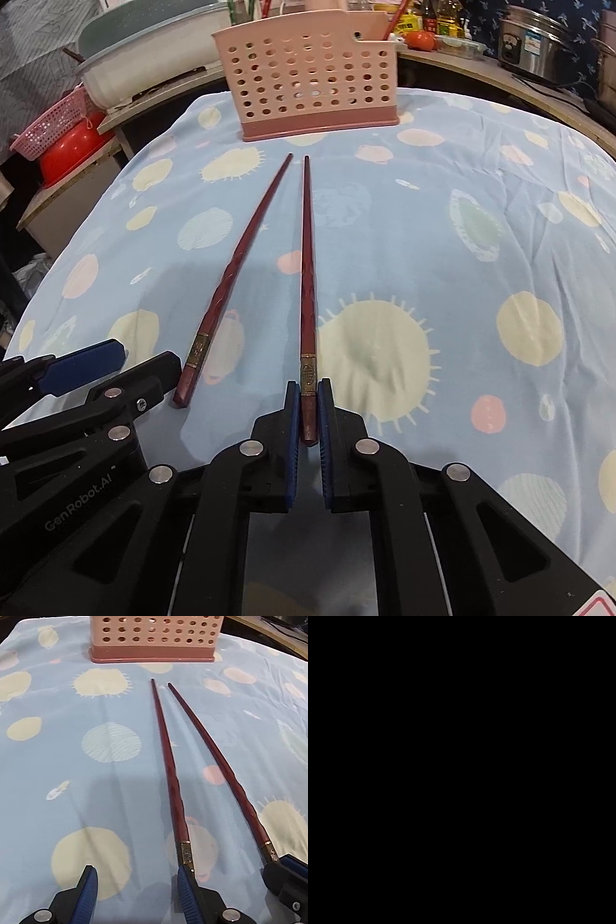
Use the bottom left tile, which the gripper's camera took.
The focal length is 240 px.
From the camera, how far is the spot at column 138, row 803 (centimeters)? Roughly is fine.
16 centimeters
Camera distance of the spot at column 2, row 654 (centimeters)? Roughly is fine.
28 centimeters
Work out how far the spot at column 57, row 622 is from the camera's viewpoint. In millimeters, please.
377 millimeters
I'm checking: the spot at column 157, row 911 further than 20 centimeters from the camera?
No
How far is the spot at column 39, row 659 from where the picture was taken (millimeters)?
280 millimeters
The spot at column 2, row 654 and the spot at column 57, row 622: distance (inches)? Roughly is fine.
6 inches
